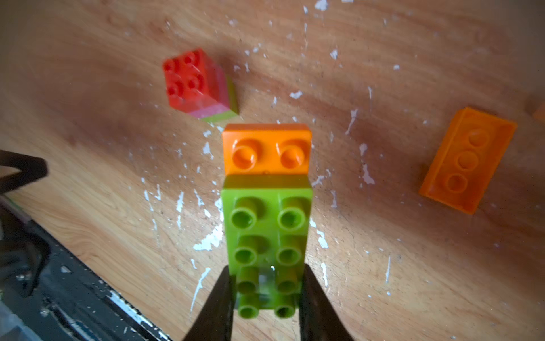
If a robot used the orange brick near <479, 134>'s position as its estimate of where the long lime green brick near <267, 203> is, which way would that estimate be off in the image, left or right?
right
Suppose the long lime green brick near <267, 203> slid a tiny bit right within the picture. Would its on-screen distance from the orange brick near <479, 134> grow?
no
